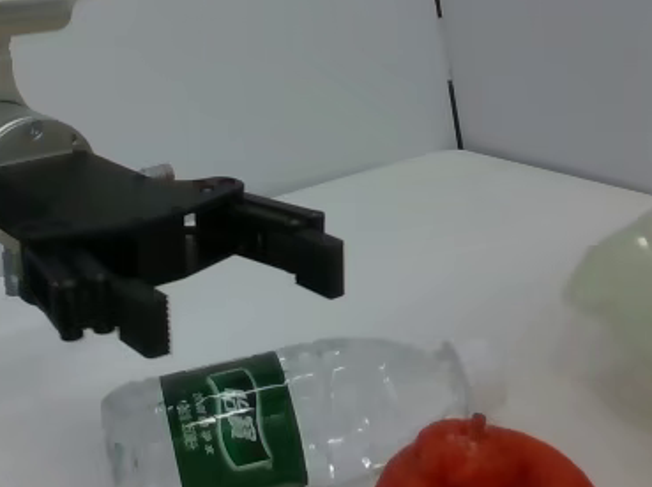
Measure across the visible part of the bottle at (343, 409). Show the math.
Real span ≈ 20.6 cm
Endpoints: (110, 463), (499, 374)
Span in pixels = √((499 − 110)² + (463 − 374)²) = 399 px
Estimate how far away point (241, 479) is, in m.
0.462
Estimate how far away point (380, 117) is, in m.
0.987
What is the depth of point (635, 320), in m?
0.499
